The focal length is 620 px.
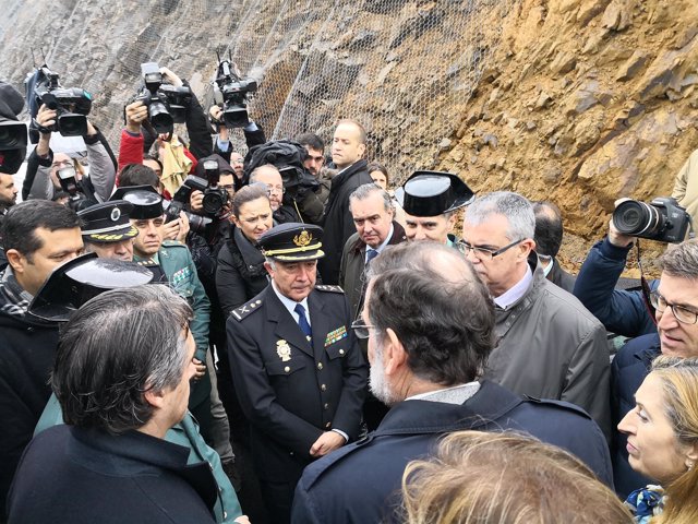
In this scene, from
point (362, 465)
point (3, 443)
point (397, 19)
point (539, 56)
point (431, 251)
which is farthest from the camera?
point (397, 19)

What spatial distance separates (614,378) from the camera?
8.48ft

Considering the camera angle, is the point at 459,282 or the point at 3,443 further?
the point at 3,443

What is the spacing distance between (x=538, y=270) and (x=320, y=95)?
7245 millimetres

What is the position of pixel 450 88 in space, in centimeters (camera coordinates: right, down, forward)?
(128, -216, 771)

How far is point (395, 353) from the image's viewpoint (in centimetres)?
170

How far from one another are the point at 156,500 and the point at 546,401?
1.11 m

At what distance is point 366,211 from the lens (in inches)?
151

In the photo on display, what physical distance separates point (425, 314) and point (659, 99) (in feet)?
18.4

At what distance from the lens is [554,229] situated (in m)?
3.44

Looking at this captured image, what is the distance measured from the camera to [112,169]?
4949 mm

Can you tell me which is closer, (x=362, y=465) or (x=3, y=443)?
(x=362, y=465)

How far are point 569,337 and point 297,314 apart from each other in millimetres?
1373

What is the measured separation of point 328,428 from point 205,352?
1.04 metres

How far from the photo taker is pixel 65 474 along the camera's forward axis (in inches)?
61.8

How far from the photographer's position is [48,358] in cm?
249

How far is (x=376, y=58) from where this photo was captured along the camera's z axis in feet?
28.9

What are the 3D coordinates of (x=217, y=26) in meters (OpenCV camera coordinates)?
(-3.21, -5.74, 15.05)

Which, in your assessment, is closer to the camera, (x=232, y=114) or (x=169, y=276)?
(x=169, y=276)

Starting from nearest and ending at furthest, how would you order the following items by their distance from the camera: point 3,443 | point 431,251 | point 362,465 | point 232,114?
point 362,465 < point 431,251 < point 3,443 < point 232,114

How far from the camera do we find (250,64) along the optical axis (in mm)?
11836

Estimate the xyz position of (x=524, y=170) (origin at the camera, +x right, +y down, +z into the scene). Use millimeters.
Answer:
(1940, -1009, 6828)

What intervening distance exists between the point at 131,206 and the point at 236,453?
6.18ft
